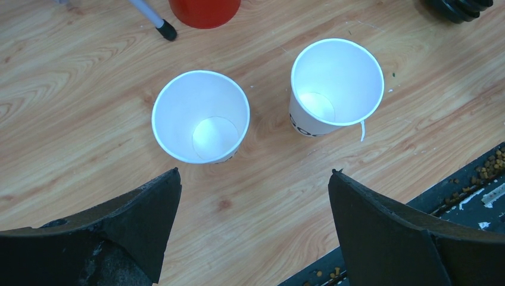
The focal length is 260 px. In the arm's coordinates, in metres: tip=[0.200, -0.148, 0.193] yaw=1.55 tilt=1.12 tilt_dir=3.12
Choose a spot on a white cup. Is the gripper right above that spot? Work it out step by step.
White cup: pixel (200, 118)
Spot straight below the gripper: (254, 192)
Gap right in the image ≈ -0.070 m
Gap up in the image ≈ 0.092 m
Image right, in the arm's axes = (cos(yaw), sin(yaw)) = (cos(1.55), sin(1.55)) = (0.021, 1.000)
Image up, in the arm's axes = (-sin(yaw), cos(yaw)) = (-1.000, 0.021)
Move = gap right · image right + gap up · image up = -0.070 · (0.021, 1.000) + 0.092 · (-1.000, 0.021) = (-0.093, -0.068) m
Target = tip + move = (0.200, -0.148) + (-0.093, -0.068) = (0.107, -0.216) m
Length of the move = √((-0.093)² + (-0.068)²) = 0.115 m
Lined up (within 0.02 m)? 0.115 ≥ 0.02, so no
